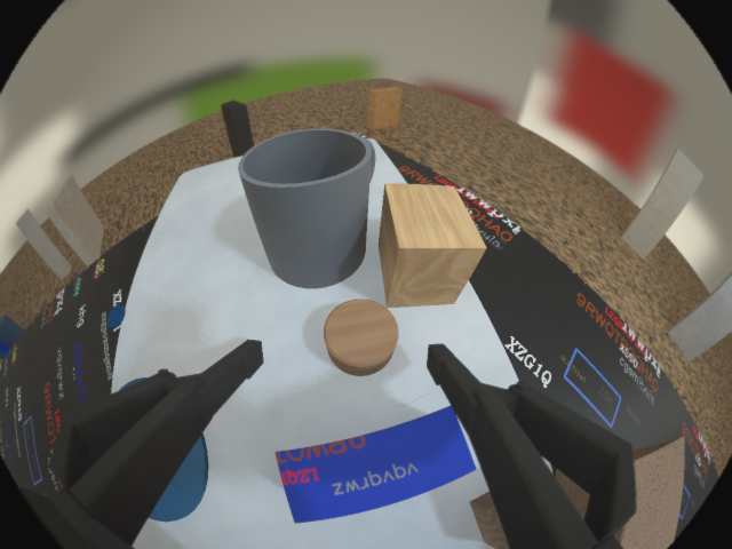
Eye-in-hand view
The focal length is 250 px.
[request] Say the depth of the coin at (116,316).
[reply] about 14.0 centimetres
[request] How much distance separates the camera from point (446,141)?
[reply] about 216.9 centimetres
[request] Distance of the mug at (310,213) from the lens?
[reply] about 12.0 centimetres
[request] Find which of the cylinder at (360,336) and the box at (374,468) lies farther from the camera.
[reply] the cylinder
